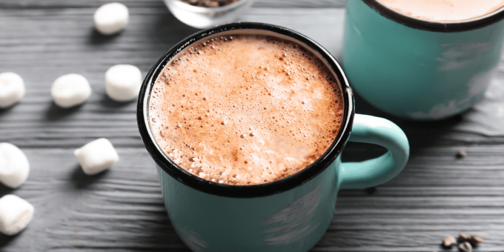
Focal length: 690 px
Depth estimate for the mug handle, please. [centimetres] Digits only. 27.9
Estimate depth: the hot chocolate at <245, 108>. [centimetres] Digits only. 26.5
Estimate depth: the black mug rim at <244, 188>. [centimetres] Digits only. 23.7
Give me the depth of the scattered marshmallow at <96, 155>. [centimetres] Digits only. 31.4
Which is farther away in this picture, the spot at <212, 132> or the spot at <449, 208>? spot at <449, 208>
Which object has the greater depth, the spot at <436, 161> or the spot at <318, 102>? spot at <436, 161>
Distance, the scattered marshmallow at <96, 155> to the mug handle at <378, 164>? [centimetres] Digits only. 12.6
